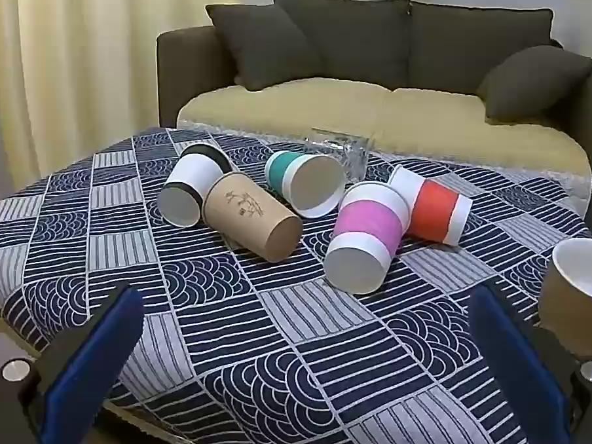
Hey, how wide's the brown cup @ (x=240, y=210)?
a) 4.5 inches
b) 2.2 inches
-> b) 2.2 inches
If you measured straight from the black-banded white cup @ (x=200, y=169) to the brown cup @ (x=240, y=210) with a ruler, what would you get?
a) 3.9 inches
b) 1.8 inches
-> a) 3.9 inches
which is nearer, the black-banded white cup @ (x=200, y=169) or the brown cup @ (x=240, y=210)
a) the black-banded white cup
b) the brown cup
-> b) the brown cup
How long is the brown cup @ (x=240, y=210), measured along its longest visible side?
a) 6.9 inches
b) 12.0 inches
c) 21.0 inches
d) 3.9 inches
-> d) 3.9 inches
